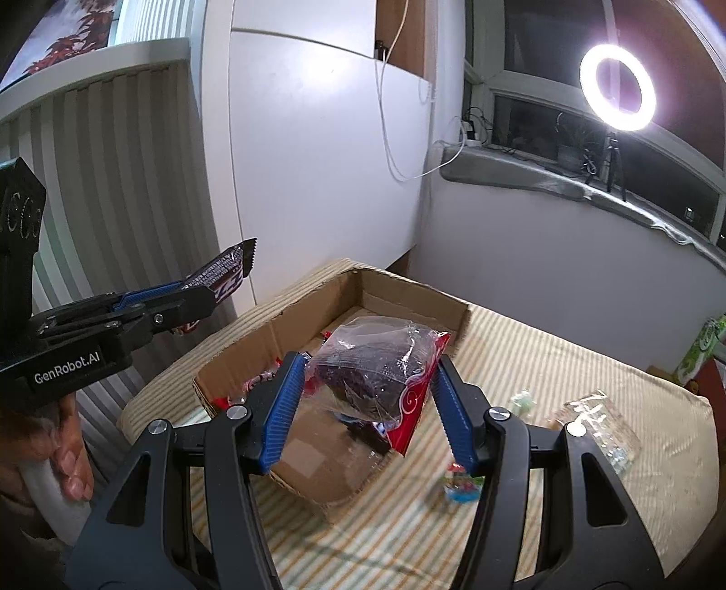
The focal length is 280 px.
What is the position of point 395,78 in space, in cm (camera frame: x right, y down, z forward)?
(6.8, -45.1, 48.4)

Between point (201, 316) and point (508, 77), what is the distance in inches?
62.08

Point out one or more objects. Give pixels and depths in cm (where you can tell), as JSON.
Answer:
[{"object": "flat clear plastic packet", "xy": [600, 422]}, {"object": "small colourful wrapped candy", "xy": [460, 480], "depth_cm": 17.7}, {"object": "bright white ring light", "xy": [616, 89]}]

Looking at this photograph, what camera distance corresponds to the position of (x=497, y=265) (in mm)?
775

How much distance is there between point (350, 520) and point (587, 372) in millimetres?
344

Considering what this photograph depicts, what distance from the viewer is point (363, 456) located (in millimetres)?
212

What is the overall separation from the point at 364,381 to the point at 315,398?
0.032 meters

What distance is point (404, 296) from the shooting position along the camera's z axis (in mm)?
349

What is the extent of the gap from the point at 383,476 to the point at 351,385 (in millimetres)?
163

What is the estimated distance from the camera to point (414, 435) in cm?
23.3

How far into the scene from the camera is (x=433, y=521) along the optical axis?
15.9 cm

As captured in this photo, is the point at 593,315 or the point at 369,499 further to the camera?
the point at 593,315

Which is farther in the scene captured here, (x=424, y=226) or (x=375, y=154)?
(x=424, y=226)

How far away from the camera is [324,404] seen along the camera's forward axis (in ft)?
0.359

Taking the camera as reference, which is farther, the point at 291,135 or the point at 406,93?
the point at 406,93

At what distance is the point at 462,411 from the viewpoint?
0.254ft

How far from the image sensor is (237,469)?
0.163 feet

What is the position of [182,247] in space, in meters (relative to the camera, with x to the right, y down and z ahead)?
(-0.291, -0.062, 0.375)
